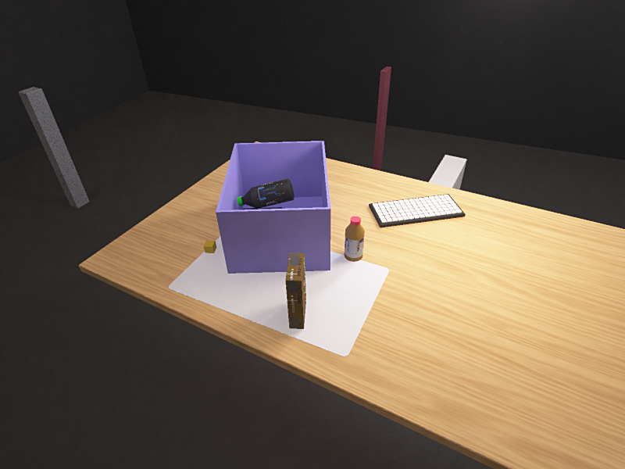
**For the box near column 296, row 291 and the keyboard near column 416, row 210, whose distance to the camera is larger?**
Measured from the camera, the farther of the box near column 296, row 291 and the keyboard near column 416, row 210 is the keyboard.

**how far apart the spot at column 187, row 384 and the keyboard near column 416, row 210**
The spot at column 187, row 384 and the keyboard near column 416, row 210 sit about 1.29 m from each other.

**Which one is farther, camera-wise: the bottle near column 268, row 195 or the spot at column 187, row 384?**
Between the spot at column 187, row 384 and the bottle near column 268, row 195, the one that lies farther from the camera is the spot at column 187, row 384.

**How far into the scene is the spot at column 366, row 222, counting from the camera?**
Along the camera's viewing axis, the spot at column 366, row 222 is 1.39 m out.

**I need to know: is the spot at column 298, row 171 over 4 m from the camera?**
nope

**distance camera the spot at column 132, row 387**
Measured from the camera, the spot at column 132, row 387 is 1.88 m away.

